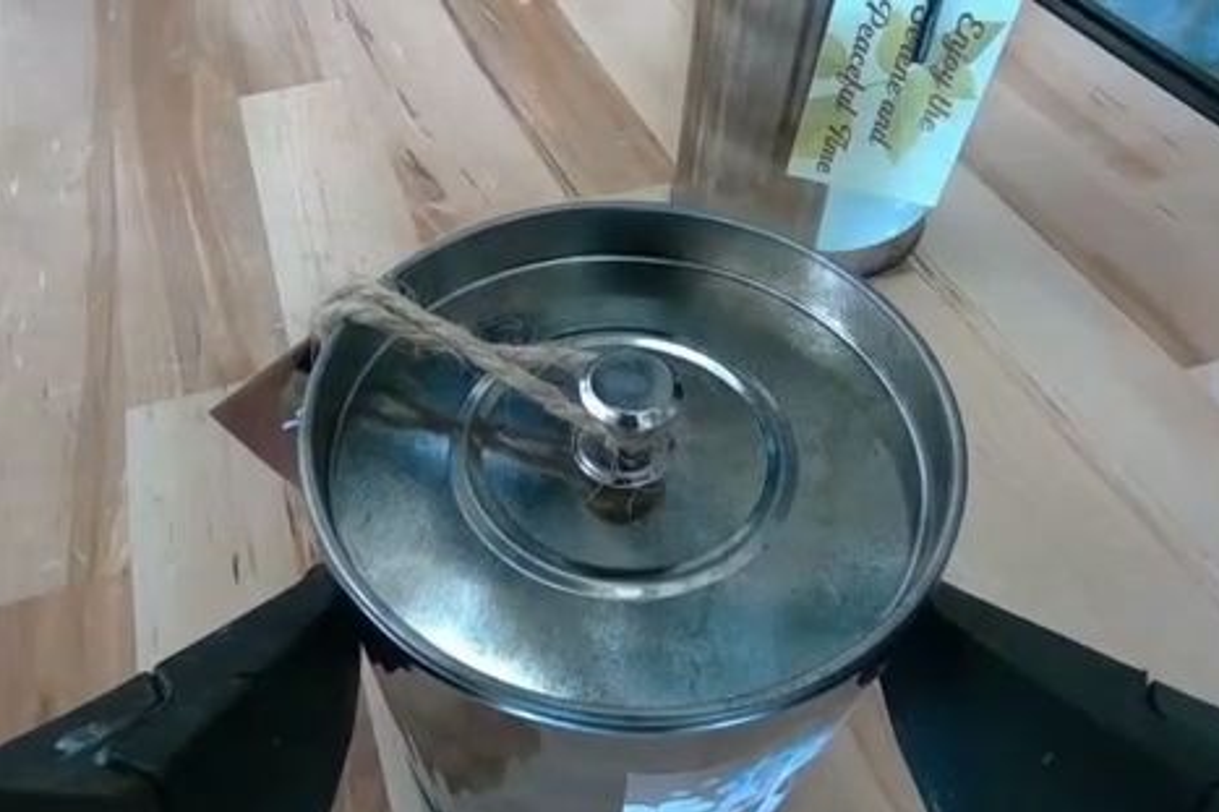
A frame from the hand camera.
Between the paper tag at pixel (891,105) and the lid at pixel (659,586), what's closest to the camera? lid
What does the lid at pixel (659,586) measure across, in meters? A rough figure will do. 0.07
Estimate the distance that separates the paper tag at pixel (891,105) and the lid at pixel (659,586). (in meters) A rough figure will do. 0.15
